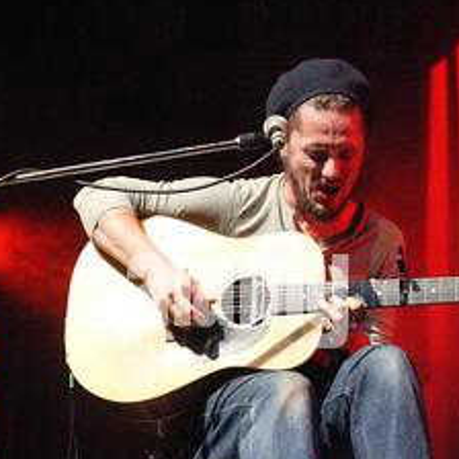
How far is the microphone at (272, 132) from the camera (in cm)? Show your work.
Edge pixels: (276, 115), (276, 150)
Physical span across the line of sight ≈ 7.6 cm
Span in the image = 150 − 115 = 35 px
Focal length ≈ 1080 px
Distance = focal length × physical span ÷ span in the image = 1080 × 7.6 ÷ 35 = 234.5 cm
